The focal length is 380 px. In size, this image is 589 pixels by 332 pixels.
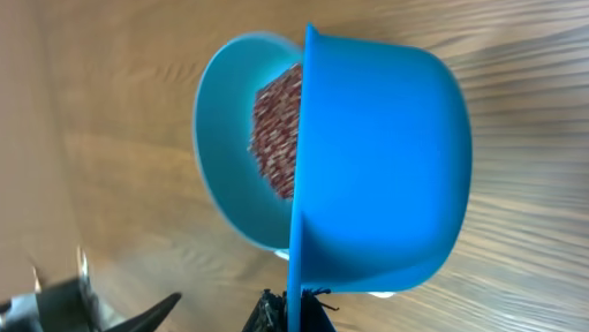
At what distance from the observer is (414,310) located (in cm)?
34.1

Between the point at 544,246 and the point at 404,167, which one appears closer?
the point at 404,167

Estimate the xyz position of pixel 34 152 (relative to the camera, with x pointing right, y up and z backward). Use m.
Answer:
(-0.605, 0.031, -0.869)

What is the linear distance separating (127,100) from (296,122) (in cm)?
42.4

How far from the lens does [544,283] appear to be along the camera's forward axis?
10.44 inches

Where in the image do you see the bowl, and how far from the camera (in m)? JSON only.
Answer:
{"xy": [220, 144], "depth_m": 0.355}

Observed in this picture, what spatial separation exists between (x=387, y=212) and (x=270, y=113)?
0.26m

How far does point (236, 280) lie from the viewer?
0.52 metres

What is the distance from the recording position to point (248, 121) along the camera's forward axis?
14.38 inches

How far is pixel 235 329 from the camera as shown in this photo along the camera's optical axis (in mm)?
543

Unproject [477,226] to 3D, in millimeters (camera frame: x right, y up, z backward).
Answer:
(144, -48, -290)

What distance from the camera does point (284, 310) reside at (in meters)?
0.08

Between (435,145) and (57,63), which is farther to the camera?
(57,63)

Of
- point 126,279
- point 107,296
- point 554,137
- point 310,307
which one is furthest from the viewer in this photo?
point 107,296

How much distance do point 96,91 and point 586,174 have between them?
74.9 cm

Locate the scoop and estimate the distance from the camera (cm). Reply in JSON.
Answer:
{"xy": [380, 168], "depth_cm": 9.7}

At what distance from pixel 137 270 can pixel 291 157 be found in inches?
21.66

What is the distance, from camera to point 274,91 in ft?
1.10

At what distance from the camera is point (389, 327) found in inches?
14.29
